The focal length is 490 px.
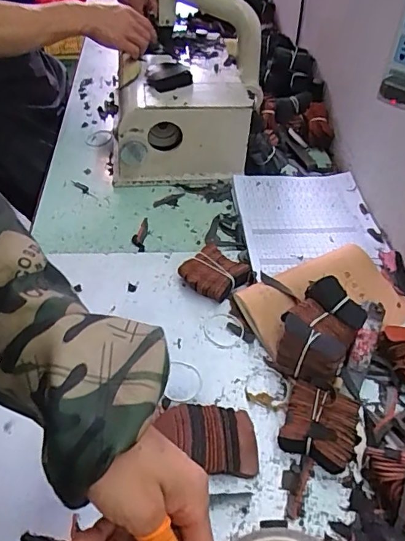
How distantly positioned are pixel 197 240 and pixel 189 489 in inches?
19.27

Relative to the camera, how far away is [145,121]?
0.77 m

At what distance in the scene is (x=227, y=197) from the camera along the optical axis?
0.82 meters

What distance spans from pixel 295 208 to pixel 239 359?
0.31 m

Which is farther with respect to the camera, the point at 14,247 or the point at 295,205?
the point at 295,205

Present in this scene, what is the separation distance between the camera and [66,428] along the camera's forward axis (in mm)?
277

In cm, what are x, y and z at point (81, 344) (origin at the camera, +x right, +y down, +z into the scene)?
(-7.4, 4.4, 29.8)

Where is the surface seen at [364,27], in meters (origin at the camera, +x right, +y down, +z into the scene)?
(0.358, -0.538, 1.056)

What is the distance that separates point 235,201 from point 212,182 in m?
0.07

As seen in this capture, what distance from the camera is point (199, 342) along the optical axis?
2.033ft

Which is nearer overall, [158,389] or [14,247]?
[158,389]

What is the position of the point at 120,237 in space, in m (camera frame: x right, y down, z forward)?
(-0.127, -0.051, 0.751)

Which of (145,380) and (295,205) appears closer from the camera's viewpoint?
(145,380)

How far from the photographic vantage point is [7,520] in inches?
18.44

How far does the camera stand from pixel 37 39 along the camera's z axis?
714mm

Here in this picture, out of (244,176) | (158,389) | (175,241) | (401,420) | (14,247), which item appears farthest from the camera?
(244,176)

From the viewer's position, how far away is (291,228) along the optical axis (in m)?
0.76

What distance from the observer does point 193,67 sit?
0.85m

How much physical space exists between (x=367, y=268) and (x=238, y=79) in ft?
1.30

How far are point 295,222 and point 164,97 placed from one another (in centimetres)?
29.4

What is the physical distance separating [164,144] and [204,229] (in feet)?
0.58

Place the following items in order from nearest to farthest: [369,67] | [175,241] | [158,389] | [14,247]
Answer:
1. [158,389]
2. [14,247]
3. [175,241]
4. [369,67]

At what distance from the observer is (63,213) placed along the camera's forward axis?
779 millimetres
